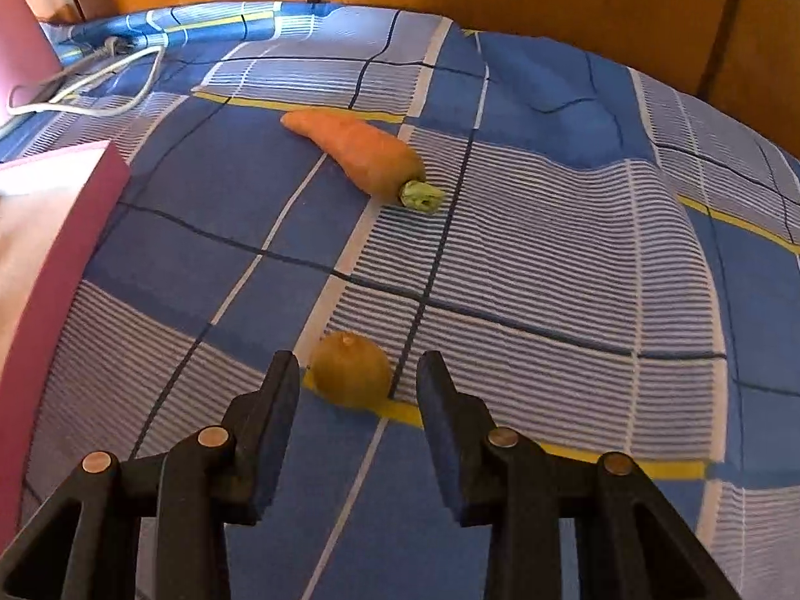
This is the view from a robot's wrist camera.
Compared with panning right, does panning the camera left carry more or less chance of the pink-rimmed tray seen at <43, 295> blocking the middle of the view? More
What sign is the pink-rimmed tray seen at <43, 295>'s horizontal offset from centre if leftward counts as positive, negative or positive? Positive
